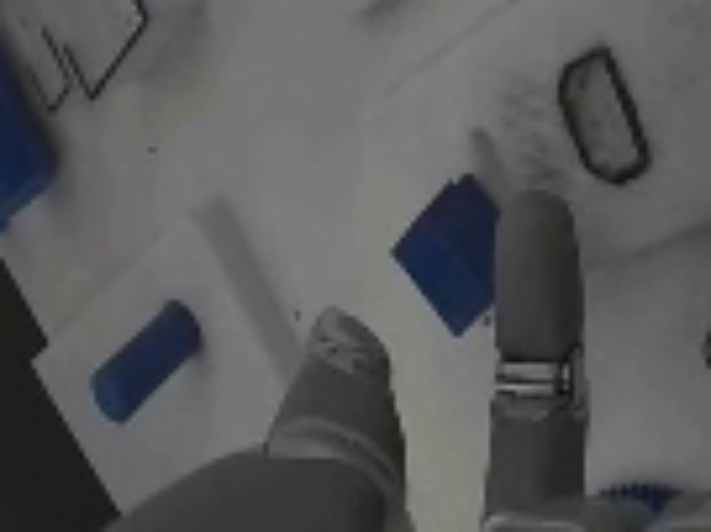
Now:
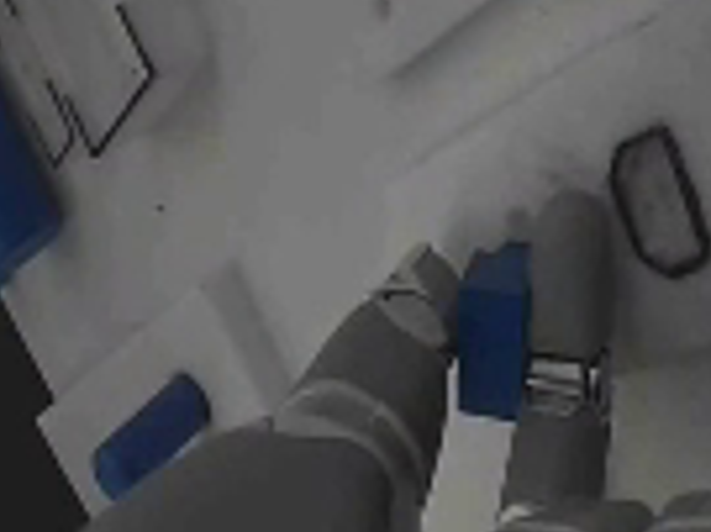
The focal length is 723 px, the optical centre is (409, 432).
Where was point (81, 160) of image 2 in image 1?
[77, 105]
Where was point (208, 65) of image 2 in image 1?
[196, 12]
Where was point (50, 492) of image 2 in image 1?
[44, 433]
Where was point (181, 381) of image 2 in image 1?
[172, 309]
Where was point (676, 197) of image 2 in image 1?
[618, 112]
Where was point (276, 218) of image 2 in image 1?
[260, 149]
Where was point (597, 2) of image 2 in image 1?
out of view
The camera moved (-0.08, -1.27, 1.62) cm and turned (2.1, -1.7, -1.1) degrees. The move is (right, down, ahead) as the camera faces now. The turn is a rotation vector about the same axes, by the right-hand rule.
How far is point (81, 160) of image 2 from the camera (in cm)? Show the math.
Same point in image 1: (77, 105)
Lens distortion: too large to triangulate
Estimated depth ≈ 19.9 cm
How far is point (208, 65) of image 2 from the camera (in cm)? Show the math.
Same point in image 1: (196, 12)
Lens distortion: too large to triangulate
Estimated depth ≈ 16.5 cm
